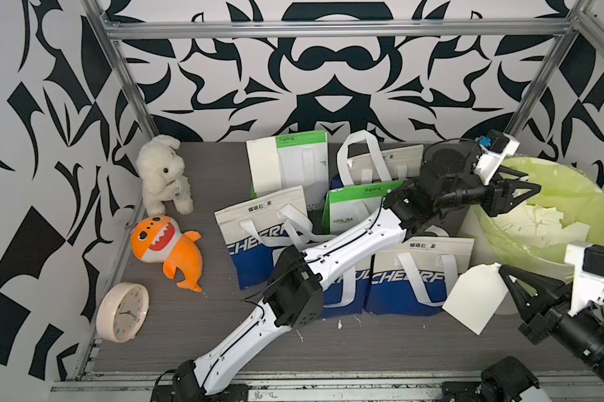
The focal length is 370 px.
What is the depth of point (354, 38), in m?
1.01
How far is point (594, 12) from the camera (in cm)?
90.5
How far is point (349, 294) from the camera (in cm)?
74.3
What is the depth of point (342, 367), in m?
0.80
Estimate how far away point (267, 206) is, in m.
0.79
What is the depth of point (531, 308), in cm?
50.6
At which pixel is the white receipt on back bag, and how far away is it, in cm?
(263, 153), 90.1 cm
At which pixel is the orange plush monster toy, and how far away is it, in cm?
(155, 239), 90.4 cm
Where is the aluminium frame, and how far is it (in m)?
(577, 24), 0.926 m
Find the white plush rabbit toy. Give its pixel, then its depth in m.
(159, 167), 0.925 m
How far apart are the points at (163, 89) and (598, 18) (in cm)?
118.7
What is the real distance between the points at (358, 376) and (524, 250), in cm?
44.3
